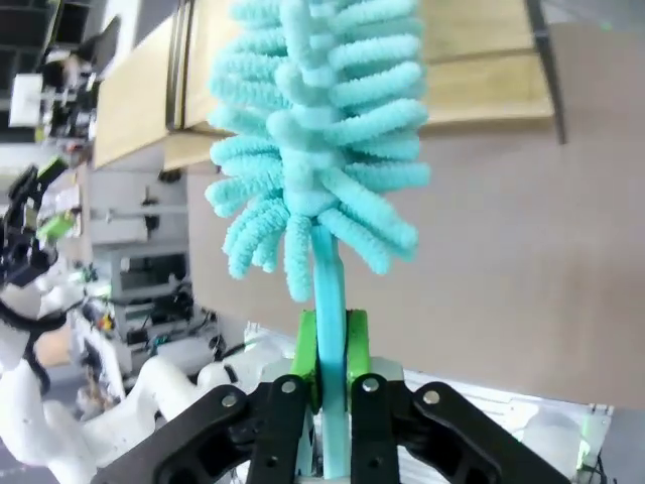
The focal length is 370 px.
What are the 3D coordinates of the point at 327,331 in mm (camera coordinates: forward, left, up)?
(115, -2, -27)

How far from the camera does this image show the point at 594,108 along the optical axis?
1.286ft

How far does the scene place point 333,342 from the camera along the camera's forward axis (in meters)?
0.116

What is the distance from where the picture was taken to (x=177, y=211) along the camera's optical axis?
232.9 centimetres

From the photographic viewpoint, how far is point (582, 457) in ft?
1.630

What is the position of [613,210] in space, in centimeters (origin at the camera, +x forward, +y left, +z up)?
(39.5, -41.6, 5.4)

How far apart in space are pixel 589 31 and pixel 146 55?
704mm

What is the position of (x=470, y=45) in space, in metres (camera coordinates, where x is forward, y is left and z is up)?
(0.204, -0.100, 0.136)

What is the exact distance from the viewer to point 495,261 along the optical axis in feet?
1.709

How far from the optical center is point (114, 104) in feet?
1.906

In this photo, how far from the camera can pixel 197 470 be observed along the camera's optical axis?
8.4 cm

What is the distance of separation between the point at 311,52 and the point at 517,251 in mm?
509

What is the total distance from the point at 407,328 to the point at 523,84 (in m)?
0.448

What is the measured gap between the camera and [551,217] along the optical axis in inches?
18.01

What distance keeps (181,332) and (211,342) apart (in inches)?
9.37

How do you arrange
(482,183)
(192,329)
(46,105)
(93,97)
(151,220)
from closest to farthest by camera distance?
(482,183) < (93,97) < (192,329) < (151,220) < (46,105)

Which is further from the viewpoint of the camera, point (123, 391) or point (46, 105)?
point (46, 105)

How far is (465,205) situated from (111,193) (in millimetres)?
3393

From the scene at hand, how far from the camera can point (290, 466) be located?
0.074 meters

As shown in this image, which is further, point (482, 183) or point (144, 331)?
point (144, 331)

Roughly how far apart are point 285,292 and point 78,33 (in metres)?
6.170

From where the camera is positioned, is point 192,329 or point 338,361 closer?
point 338,361

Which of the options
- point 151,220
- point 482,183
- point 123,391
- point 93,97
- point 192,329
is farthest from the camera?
point 151,220
